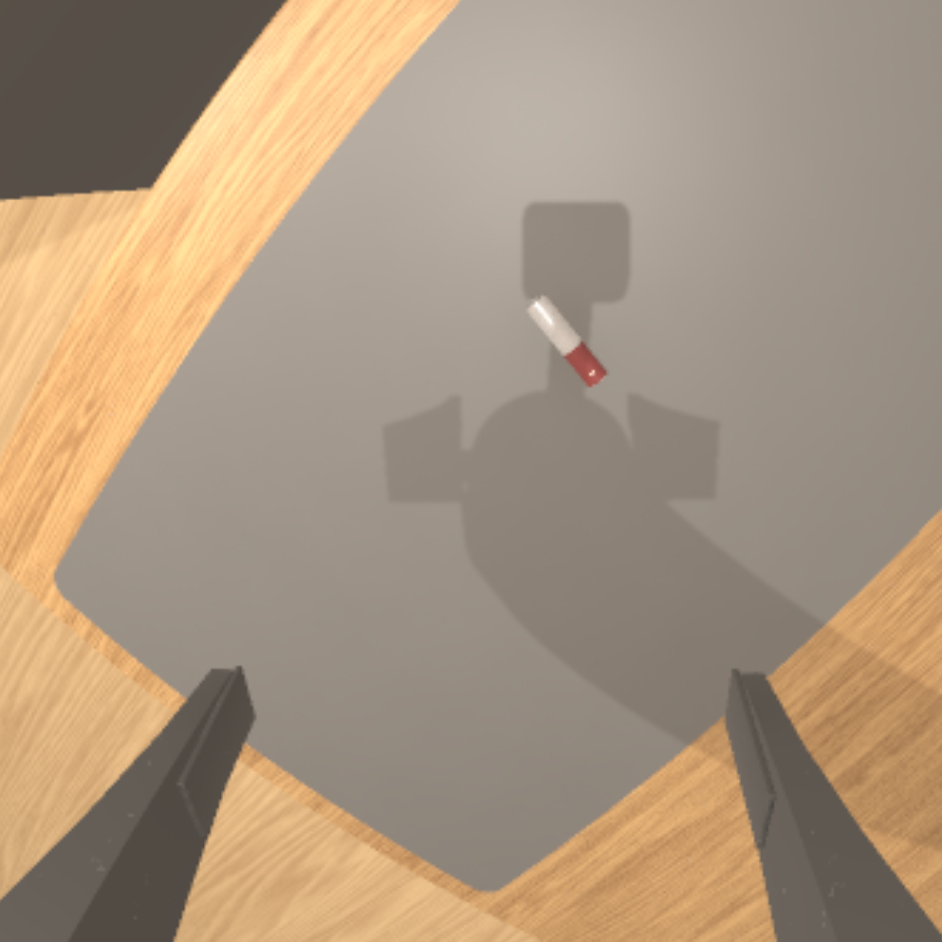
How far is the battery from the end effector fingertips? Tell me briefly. 0.252 m from the fingertips.
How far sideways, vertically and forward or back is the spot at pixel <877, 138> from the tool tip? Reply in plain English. 0.154 m to the right, 0.070 m up and 0.266 m forward from the fingertips.
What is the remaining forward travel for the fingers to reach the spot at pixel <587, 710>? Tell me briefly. Roughly 0.244 m ahead of the tips.
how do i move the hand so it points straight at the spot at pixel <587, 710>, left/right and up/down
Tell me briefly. 0.029 m to the right and 0.218 m down.
